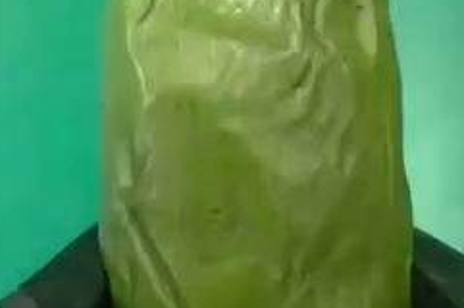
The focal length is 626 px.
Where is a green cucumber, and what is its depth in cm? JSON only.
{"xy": [255, 122], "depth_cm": 7.2}
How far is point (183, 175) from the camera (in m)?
0.074
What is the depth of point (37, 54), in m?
0.287
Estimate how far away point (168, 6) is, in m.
0.077
